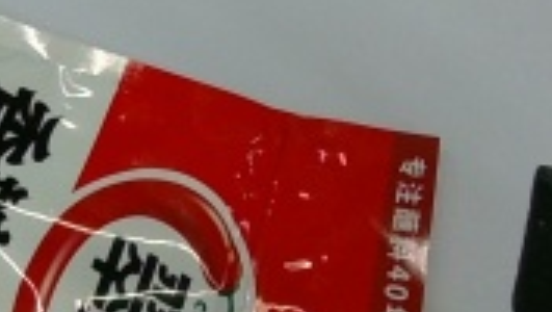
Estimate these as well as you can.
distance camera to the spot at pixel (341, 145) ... 21.4 centimetres
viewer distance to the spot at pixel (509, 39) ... 26.0 centimetres
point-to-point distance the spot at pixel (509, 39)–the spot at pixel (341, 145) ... 8.9 centimetres
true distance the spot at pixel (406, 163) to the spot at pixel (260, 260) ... 5.5 centimetres
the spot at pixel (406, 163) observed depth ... 21.1 centimetres
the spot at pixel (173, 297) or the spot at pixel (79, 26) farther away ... The spot at pixel (79, 26)
